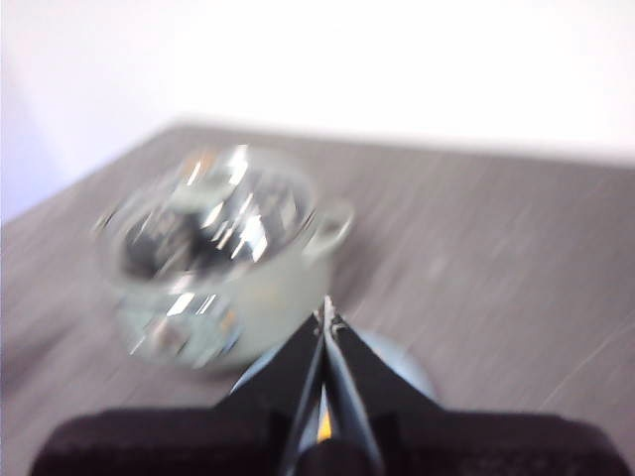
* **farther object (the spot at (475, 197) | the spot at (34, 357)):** spot at (475, 197)
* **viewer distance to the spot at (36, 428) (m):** 0.456
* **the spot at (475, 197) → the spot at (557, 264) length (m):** 0.173
